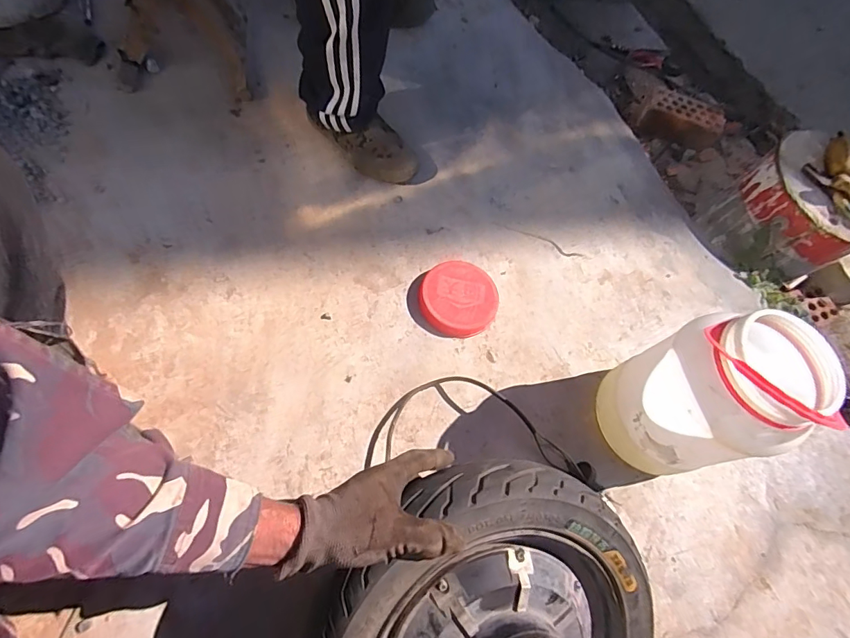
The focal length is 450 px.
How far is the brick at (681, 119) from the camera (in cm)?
142.0
